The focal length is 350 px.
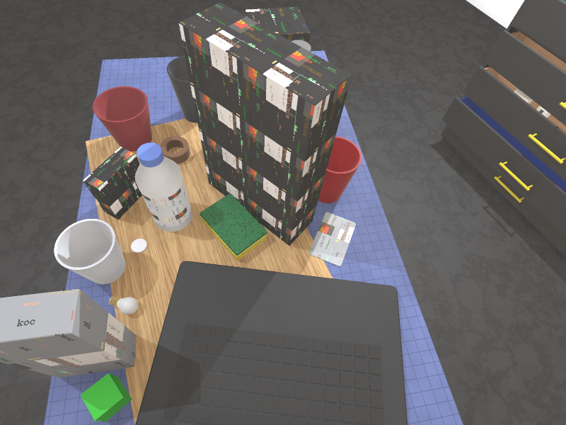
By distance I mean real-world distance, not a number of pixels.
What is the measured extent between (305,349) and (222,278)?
6.01 inches

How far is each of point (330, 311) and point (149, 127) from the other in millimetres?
439

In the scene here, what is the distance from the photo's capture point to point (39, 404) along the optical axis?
1132mm

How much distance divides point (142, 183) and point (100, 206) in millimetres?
139

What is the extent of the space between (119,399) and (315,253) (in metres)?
0.319

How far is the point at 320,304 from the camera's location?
0.496 metres

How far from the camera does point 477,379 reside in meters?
1.262

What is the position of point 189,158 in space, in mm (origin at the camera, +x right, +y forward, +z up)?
(-170, 635, 98)

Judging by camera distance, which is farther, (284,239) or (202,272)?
(284,239)

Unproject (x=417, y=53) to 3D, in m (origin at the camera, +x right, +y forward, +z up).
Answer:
(0.882, 2.302, 1.045)

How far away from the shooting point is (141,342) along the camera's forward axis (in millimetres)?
465

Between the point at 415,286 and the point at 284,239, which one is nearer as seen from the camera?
the point at 284,239

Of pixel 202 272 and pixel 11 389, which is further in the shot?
pixel 11 389

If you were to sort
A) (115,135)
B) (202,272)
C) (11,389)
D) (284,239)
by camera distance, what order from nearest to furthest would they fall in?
1. (202,272)
2. (284,239)
3. (115,135)
4. (11,389)

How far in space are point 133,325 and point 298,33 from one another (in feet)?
1.523

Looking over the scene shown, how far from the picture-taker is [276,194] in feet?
1.547

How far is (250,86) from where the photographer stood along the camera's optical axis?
0.358 m

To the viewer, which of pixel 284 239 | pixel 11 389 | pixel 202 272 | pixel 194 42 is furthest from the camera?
pixel 11 389

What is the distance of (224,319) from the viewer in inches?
18.73

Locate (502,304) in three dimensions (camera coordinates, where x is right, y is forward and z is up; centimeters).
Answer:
(89.0, 141.8, -37.4)

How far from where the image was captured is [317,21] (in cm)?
242.3

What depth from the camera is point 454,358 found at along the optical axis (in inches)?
50.94

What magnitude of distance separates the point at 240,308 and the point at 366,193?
0.297 m
